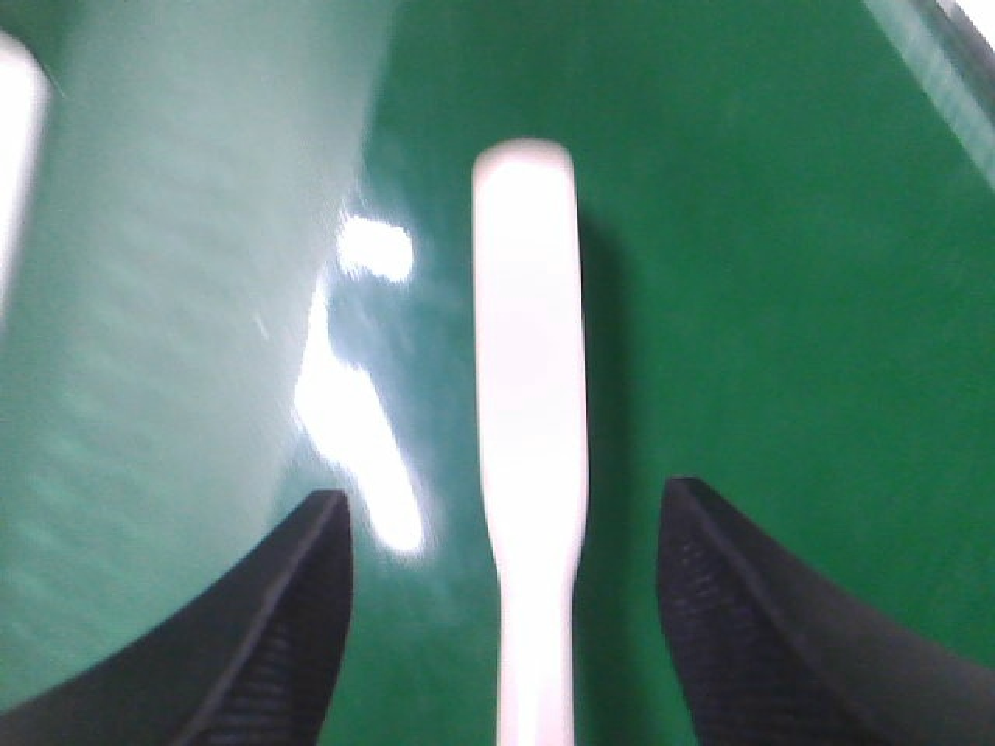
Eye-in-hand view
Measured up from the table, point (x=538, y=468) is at 57 mm.
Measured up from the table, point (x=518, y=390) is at 55 mm.
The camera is 324 mm above the table.
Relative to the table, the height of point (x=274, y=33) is 0 mm.
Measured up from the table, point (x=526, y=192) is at 56 mm.
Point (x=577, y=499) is 59 mm above the table.
